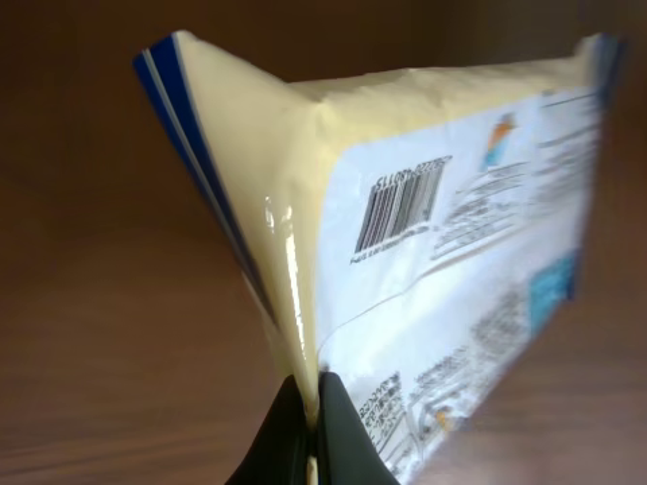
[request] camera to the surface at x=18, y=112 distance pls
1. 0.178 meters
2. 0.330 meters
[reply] 1. 0.178 meters
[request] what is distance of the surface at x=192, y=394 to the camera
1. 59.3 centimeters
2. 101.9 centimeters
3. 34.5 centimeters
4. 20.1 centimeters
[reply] 4. 20.1 centimeters
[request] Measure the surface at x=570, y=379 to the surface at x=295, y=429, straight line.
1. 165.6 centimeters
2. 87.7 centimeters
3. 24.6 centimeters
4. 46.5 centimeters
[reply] 3. 24.6 centimeters
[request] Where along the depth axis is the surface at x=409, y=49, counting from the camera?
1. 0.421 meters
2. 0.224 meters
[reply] 2. 0.224 meters
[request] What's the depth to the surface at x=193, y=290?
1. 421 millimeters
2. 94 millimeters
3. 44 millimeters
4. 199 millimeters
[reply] 4. 199 millimeters
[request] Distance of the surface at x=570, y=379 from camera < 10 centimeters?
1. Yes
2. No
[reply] 2. No
